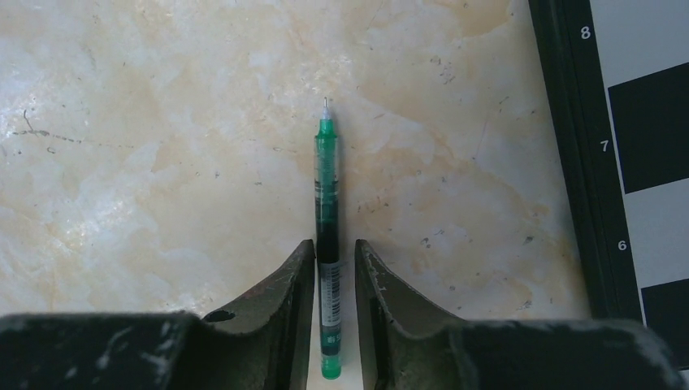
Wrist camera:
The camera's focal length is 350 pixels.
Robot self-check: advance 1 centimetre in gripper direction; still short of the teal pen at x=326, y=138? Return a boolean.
True
